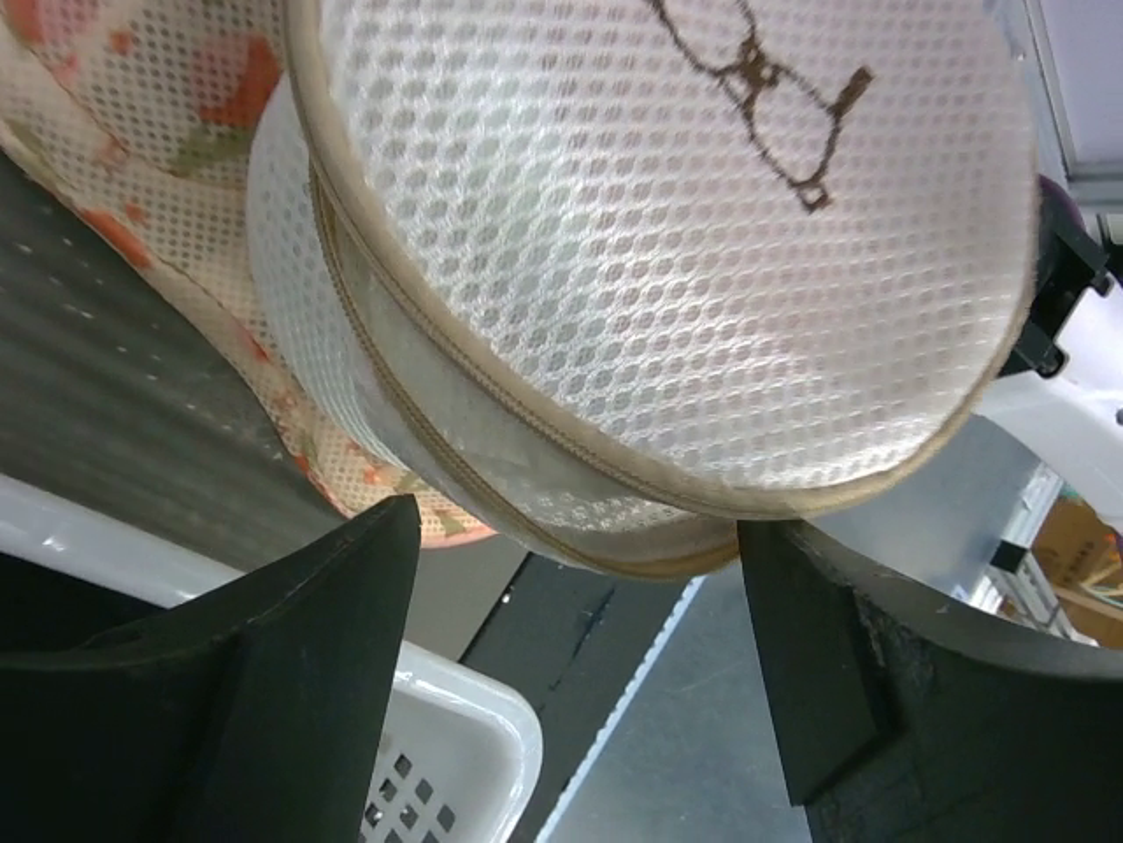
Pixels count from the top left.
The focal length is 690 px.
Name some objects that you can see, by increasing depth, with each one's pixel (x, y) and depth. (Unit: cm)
1. floral mesh laundry bag: [141, 116], 18.8 cm
2. white plastic basket: [458, 759], 24.4 cm

